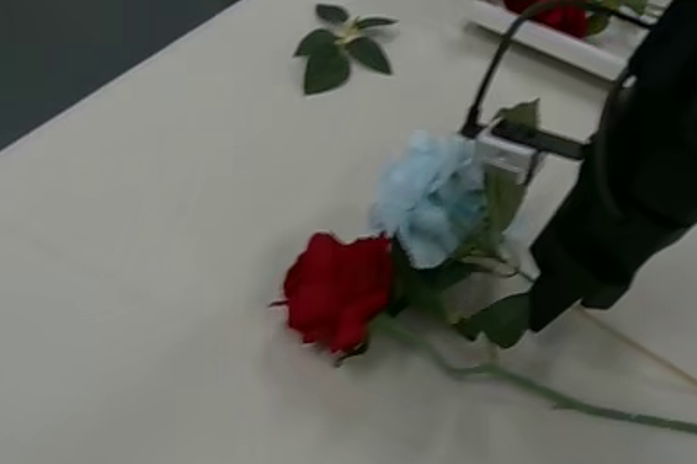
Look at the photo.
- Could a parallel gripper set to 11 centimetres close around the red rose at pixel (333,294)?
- yes
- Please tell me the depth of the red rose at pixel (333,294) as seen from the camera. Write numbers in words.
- forty-two centimetres
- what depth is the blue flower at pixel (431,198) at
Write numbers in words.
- forty-six centimetres
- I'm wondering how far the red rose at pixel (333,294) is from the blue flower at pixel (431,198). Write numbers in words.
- nine centimetres
